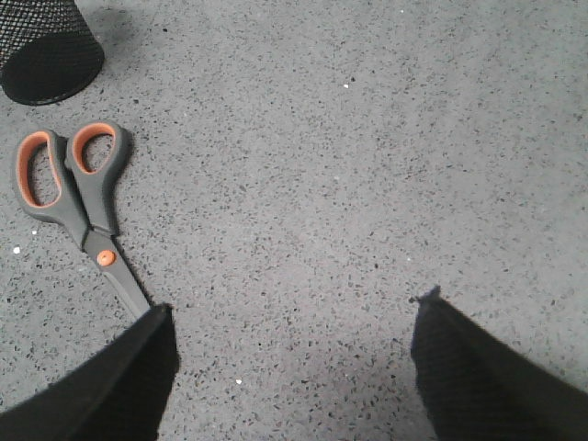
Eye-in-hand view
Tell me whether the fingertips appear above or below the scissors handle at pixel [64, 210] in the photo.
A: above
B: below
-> B
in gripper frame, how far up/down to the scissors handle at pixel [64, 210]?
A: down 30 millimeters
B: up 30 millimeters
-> A
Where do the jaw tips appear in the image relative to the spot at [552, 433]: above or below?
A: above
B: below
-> A
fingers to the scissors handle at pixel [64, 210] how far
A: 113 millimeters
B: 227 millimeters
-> B
